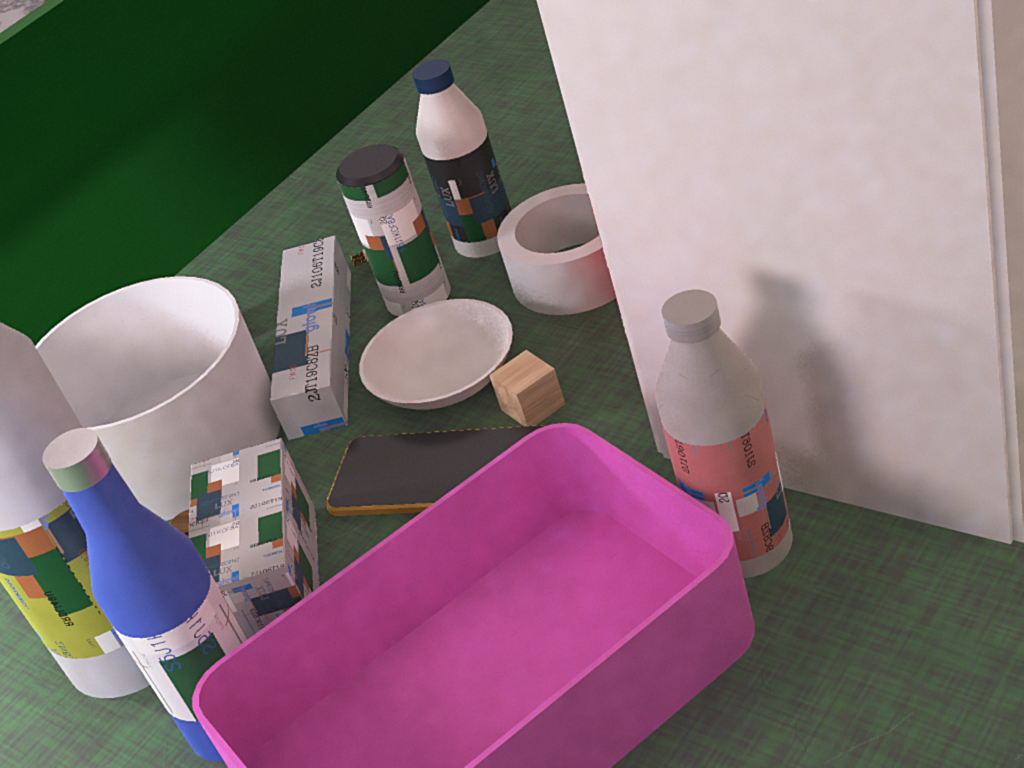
Input: Let me know the depth of the phone @ [413, 468]. [cm]
Output: 103.5 cm
Input: Let me know the depth of the cube @ [527, 389]. [cm]
Output: 103.0 cm
Input: Let me know the depth of the can @ [392, 228]. [cm]
Output: 112.4 cm
